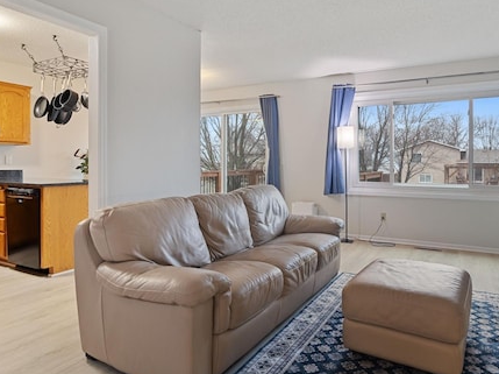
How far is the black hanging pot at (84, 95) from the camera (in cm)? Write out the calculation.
Opposite edges: (84, 77), (84, 108)
Physical span ≈ 34.1 cm
Span in the image = 108 − 77 = 31 px
Focal length ≈ 370 px
Depth = focal length × physical span ÷ span in the image = 370 × 34.1 ÷ 31 = 407.0 cm
